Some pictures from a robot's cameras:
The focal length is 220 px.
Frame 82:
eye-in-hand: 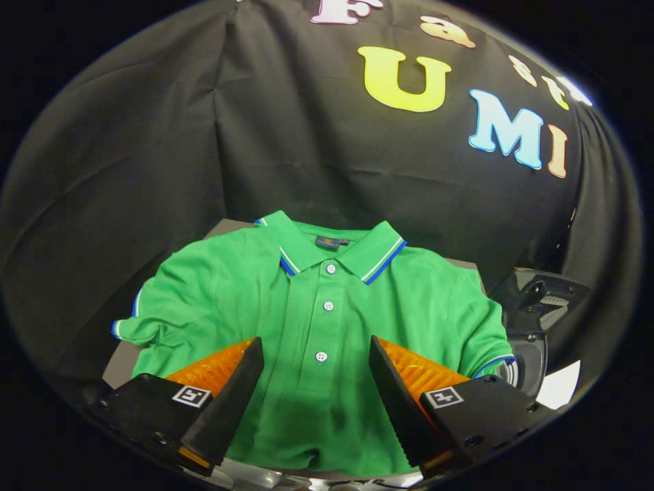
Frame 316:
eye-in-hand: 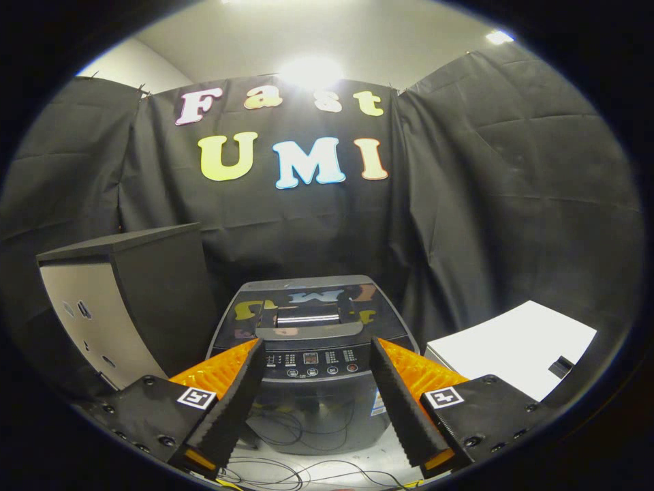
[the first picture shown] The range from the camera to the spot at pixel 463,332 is 17.6 centimeters.
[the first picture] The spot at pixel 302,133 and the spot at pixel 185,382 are 75.9 centimeters apart.
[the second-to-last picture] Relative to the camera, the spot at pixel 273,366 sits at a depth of 15.7 centimeters.
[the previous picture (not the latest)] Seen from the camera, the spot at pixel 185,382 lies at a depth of 6.9 centimeters.
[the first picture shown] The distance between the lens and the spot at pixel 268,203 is 79.2 centimeters.
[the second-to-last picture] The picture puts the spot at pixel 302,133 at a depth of 64.3 centimeters.
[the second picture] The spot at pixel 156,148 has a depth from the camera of 82.5 centimeters.
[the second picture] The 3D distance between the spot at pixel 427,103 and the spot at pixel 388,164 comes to 51.2 centimeters.
